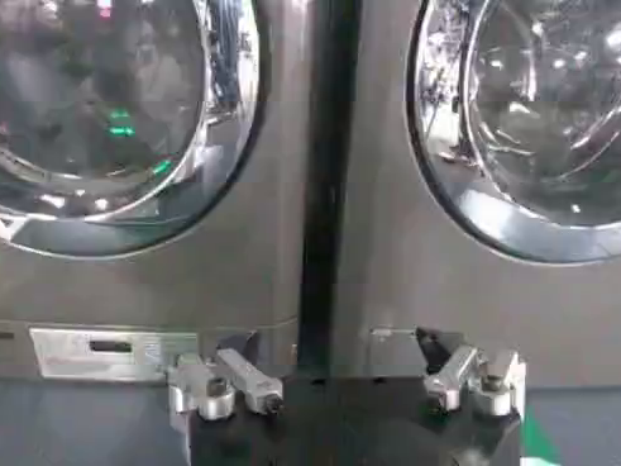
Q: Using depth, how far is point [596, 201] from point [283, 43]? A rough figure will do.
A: 642 mm
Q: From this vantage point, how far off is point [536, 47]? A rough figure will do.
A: 666 mm
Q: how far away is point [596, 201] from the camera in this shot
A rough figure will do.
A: 765 mm
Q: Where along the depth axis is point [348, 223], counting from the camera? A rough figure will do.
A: 705 mm
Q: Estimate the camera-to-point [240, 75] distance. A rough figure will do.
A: 590 mm
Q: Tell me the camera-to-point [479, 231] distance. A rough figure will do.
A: 733 mm
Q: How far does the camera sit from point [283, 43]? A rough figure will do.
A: 601 mm
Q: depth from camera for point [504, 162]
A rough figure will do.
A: 744 mm
